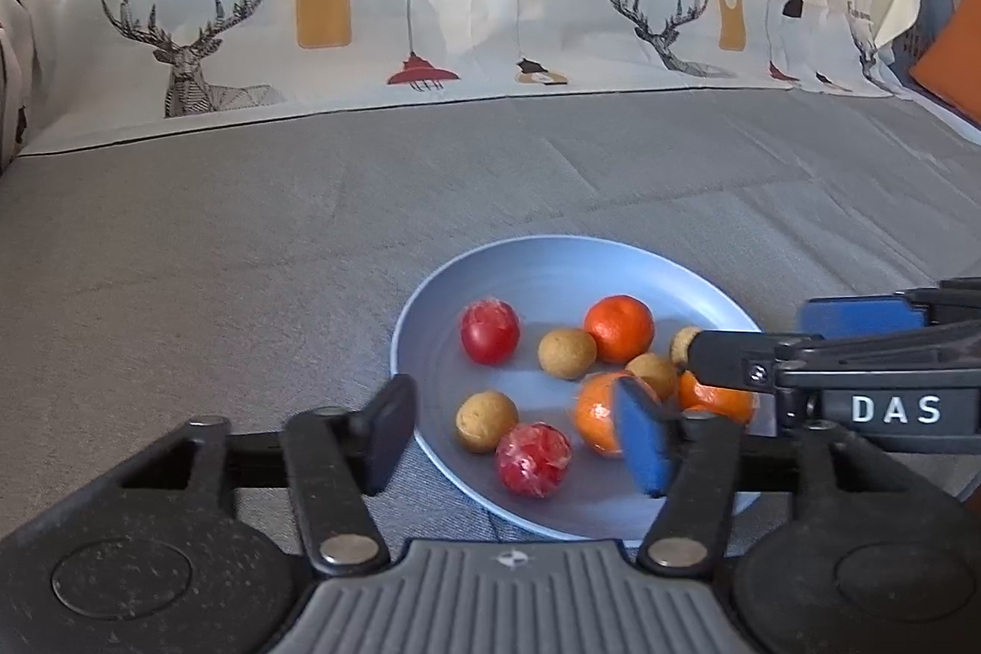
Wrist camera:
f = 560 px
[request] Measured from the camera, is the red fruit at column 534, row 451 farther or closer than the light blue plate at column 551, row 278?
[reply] Closer.
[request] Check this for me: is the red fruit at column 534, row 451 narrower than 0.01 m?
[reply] No.
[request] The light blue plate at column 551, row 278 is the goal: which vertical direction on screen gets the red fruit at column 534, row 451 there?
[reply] Up.
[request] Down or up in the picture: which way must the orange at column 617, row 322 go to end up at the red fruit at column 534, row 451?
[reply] Down.
